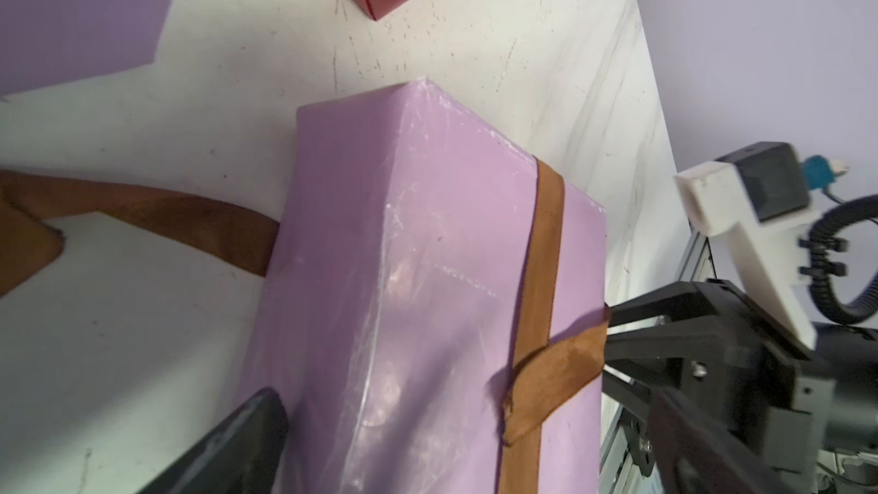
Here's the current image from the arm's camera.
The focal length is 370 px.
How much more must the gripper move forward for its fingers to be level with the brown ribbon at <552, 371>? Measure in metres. roughly 0.034 m
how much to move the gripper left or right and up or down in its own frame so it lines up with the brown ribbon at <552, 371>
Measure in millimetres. 30 mm right, 28 mm down
